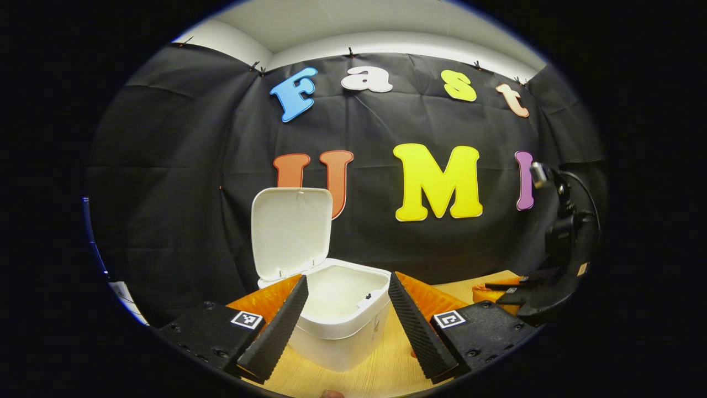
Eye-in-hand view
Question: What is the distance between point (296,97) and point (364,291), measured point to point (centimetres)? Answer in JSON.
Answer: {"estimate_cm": 86.2}

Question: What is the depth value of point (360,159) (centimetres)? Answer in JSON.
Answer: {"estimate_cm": 59.3}

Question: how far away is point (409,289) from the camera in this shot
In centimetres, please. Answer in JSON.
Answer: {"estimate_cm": 10.7}

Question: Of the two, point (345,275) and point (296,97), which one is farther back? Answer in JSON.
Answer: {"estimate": "point (296,97)"}

